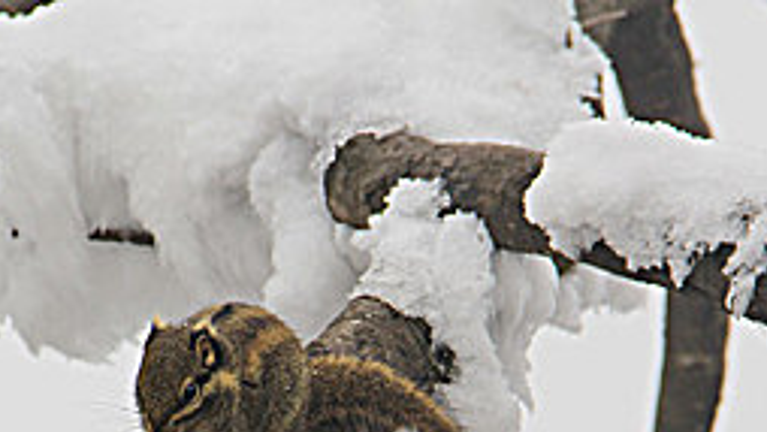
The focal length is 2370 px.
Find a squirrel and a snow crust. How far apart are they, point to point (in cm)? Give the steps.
Squirrel: pixel (261, 394), depth: about 114.3 cm
Snow crust: pixel (699, 203), depth: about 116.9 cm
Offset in the image plane: about 23.6 cm
Depth offset = 116.9 - 114.3 = 2.6 cm
Distance = sqrt(offset in the image plane^2 + depth offset^2) = sqrt(23.6^2 + 2.6^2) = 23.7 cm
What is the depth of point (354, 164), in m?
1.357
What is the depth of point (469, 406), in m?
1.292
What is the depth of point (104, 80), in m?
1.431
